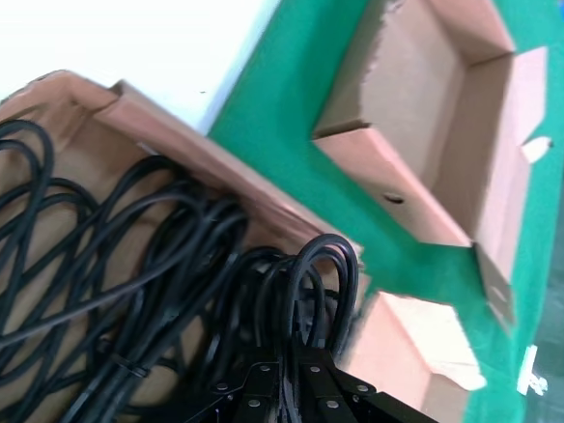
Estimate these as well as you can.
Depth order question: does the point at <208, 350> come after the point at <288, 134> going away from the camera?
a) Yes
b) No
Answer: b
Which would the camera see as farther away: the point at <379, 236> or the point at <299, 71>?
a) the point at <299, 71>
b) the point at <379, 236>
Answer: b
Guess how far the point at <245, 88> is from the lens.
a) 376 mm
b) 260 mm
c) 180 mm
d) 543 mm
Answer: b
